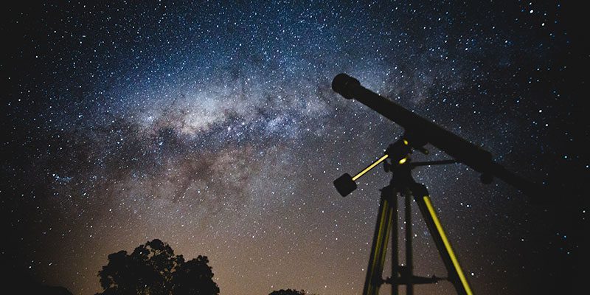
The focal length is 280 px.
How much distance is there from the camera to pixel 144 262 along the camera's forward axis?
14703 millimetres

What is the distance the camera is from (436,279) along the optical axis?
1.74m

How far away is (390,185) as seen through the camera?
79.4 inches

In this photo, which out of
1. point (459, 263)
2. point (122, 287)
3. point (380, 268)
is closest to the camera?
point (459, 263)

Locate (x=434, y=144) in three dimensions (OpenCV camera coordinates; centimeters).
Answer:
(103, -2, 206)

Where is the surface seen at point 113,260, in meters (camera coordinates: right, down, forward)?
(-9.39, 5.85, 14.52)

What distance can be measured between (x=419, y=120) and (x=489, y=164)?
535mm

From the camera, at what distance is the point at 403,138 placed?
219 centimetres

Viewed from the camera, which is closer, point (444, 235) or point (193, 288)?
point (444, 235)

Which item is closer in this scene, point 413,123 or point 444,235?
point 444,235

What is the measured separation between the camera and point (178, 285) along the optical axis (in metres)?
14.8

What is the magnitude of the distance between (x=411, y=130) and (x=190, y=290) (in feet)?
53.2

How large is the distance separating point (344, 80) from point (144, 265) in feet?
52.5

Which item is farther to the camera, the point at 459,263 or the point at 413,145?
the point at 413,145

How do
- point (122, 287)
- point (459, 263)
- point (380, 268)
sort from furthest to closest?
point (122, 287)
point (380, 268)
point (459, 263)

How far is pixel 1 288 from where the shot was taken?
124ft

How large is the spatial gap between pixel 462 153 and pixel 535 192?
451mm

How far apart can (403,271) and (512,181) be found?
0.94 m

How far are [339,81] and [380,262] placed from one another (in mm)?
1690

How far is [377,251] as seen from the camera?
1.82 metres

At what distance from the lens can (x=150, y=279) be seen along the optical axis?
47.4ft

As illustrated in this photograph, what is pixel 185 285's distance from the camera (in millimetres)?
14938

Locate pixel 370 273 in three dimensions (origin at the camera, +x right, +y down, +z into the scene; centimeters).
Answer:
(47, 79, 176)
